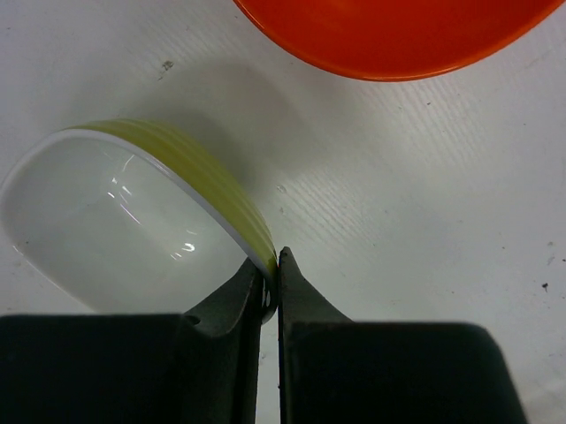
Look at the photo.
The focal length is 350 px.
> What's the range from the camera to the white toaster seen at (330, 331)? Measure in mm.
not in the image
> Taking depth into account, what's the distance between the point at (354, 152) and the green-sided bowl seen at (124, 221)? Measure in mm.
~116 millimetres
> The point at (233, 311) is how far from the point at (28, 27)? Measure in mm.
~159 millimetres
